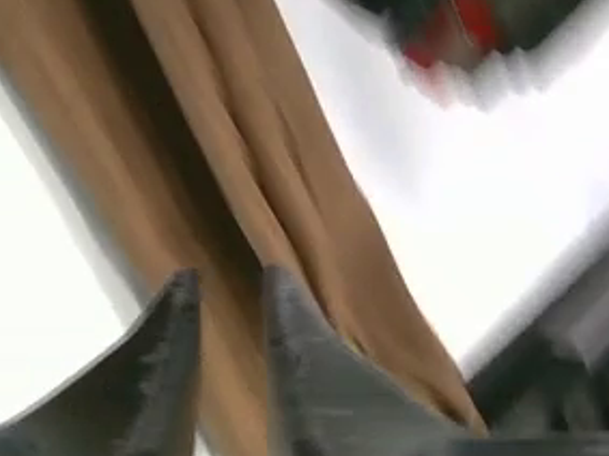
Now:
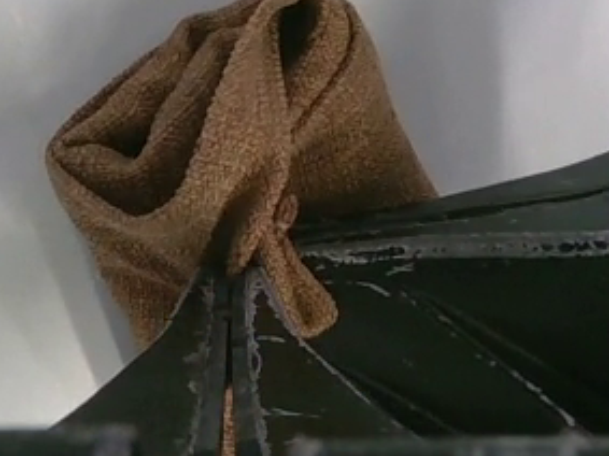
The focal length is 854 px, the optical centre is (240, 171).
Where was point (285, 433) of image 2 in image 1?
on the gripper
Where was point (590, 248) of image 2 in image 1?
moved
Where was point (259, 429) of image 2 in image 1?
on the gripper
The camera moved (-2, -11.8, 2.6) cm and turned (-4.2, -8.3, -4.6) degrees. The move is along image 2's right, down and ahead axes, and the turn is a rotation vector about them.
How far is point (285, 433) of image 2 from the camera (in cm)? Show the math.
Match in image 1: it moves with the camera, so can't triangulate
Estimated depth ~ 8.1 cm
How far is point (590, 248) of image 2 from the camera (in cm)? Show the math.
Match in image 1: it moved, so can't triangulate
Estimated depth ~ 13.4 cm
